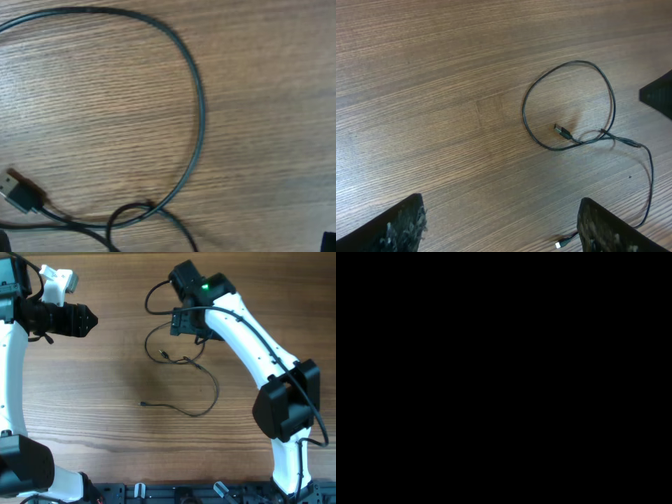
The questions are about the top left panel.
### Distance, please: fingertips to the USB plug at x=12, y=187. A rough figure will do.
Roughly 153 mm.

